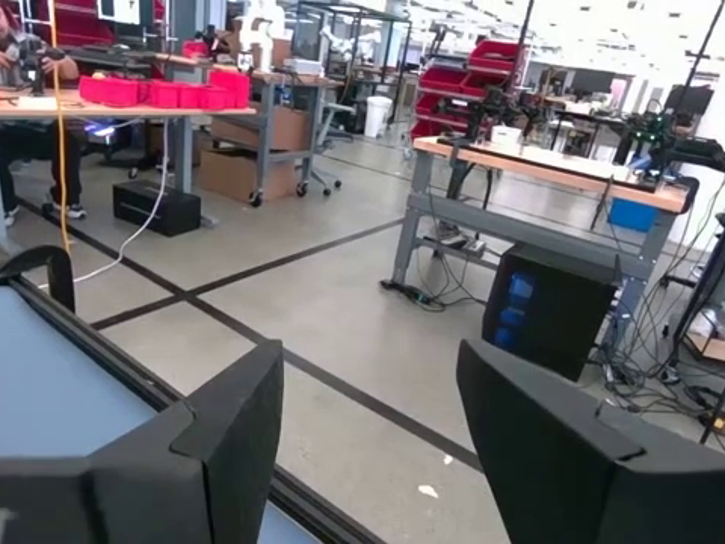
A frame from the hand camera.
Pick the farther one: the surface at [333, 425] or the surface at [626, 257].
surface at [626, 257]
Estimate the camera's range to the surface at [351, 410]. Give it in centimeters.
181
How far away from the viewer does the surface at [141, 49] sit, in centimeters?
389
